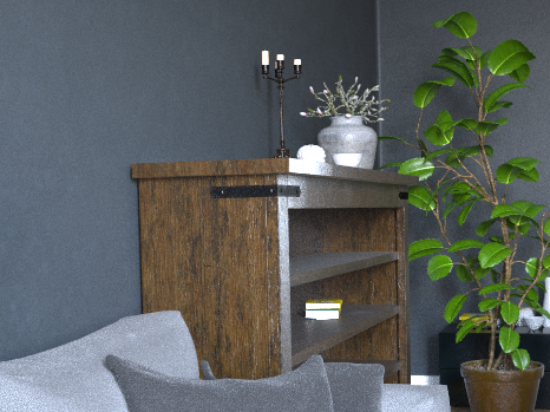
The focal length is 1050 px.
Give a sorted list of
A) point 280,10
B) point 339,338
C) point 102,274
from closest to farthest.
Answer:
1. point 102,274
2. point 339,338
3. point 280,10

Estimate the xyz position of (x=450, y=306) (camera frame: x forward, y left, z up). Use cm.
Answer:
(489, -83, -47)

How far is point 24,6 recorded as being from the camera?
2.43 metres

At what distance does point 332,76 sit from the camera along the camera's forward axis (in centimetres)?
503

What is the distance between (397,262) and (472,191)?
549 millimetres

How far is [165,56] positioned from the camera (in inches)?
125

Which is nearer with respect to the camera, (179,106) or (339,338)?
(179,106)

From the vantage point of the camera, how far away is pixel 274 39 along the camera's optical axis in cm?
419

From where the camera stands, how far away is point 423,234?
590cm

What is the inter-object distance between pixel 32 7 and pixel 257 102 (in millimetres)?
1596

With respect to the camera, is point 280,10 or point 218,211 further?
point 280,10

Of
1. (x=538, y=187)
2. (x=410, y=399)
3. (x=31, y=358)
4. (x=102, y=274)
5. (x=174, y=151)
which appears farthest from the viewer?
(x=538, y=187)

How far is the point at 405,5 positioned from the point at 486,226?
1.61m

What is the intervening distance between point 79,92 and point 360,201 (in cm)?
133

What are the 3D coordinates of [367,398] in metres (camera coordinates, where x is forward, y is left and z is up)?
(2.33, -0.21, -0.43)

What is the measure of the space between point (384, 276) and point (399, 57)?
1818 millimetres

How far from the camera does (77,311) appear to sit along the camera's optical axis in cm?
261

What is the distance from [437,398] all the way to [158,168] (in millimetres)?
988

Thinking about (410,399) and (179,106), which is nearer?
(410,399)

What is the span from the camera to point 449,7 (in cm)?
585

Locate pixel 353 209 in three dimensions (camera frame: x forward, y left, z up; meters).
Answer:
(4.59, -0.35, -0.02)

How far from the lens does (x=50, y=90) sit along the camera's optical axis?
253 cm

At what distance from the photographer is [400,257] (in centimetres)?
447
